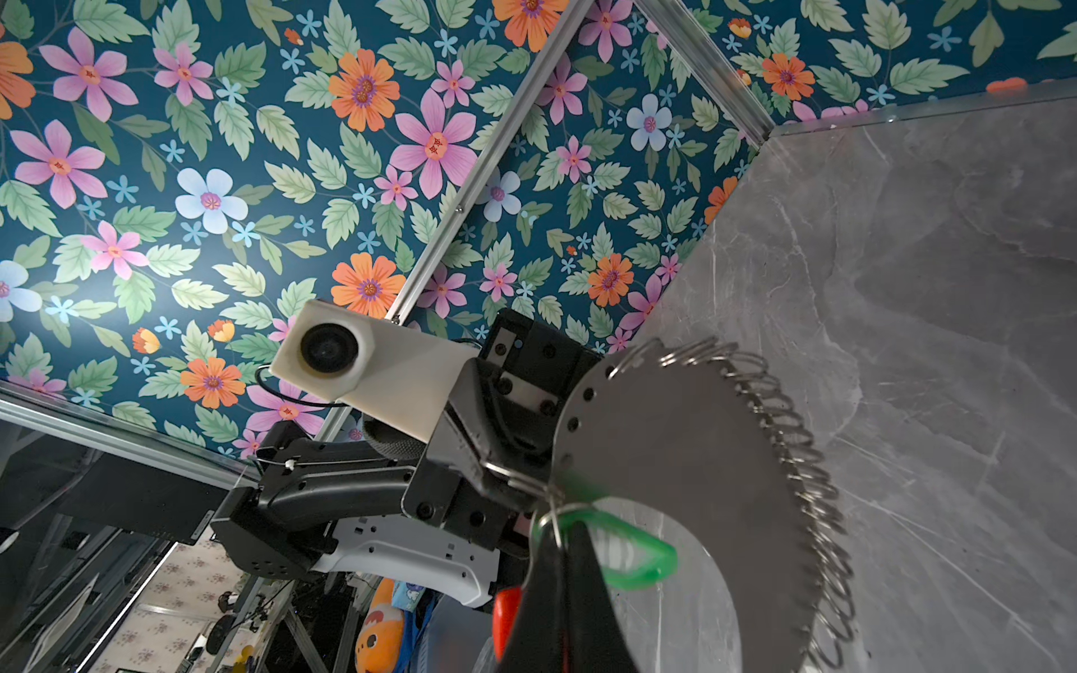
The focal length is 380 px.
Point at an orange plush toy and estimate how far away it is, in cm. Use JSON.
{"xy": [379, 641], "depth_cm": 78.9}
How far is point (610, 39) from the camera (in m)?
0.631
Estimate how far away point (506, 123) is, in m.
0.606
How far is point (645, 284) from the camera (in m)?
0.790
